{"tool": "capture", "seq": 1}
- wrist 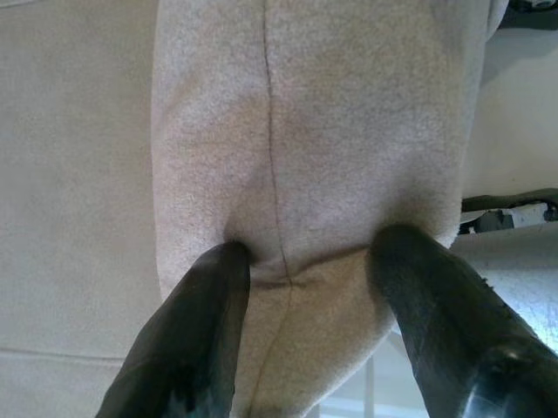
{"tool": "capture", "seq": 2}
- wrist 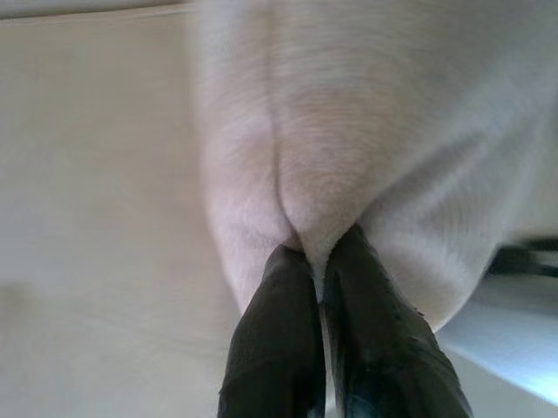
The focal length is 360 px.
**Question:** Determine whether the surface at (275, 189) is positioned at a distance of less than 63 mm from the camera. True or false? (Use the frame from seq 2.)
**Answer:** False

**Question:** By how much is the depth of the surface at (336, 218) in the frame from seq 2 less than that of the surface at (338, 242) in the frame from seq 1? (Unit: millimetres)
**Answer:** 24 mm

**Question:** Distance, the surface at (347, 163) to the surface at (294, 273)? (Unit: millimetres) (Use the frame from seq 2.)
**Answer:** Approx. 25 mm

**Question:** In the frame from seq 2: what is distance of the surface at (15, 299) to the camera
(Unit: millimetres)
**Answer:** Approx. 332 mm

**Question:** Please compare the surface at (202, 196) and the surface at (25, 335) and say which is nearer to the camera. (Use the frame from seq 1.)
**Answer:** The surface at (202, 196)

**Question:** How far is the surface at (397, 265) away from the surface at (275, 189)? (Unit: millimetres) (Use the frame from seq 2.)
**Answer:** Approx. 39 mm

